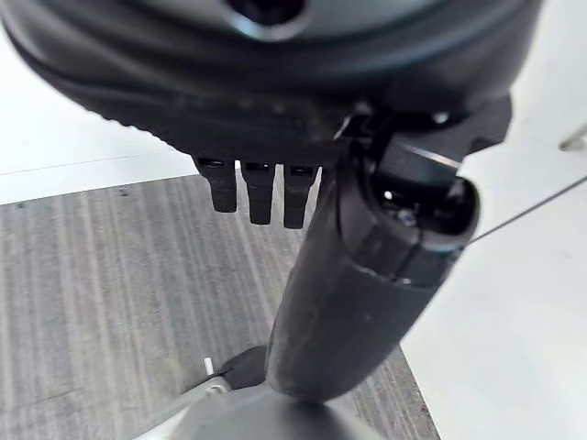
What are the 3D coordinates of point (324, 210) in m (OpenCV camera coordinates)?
(0.004, -0.004, 0.059)

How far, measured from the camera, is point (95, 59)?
0.151 feet

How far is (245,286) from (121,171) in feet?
1.296

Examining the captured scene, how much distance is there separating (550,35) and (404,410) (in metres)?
0.690

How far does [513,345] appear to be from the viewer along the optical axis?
1.279 ft

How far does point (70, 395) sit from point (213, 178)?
664 mm

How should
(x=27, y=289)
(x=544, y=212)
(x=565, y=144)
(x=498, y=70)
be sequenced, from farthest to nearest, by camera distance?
(x=27, y=289), (x=544, y=212), (x=565, y=144), (x=498, y=70)

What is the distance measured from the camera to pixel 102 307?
588mm

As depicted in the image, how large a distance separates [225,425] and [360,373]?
0.148 ft

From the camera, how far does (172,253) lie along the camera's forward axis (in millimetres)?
657

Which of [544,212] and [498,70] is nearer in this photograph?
[498,70]

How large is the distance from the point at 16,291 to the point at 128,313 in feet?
0.733

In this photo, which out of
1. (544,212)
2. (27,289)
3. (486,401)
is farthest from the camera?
(27,289)

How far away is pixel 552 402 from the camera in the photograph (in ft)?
1.157

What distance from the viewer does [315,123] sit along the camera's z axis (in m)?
0.054

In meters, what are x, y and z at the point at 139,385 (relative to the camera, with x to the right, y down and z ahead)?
(-0.326, 0.306, 0.551)

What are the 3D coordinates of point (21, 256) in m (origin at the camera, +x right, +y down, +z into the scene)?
(-0.605, 0.055, 0.591)

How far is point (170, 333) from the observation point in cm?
59.5

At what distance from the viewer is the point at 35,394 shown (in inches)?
20.06

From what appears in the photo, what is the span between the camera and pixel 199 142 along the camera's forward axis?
0.067 m

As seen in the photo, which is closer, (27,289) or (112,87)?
(112,87)
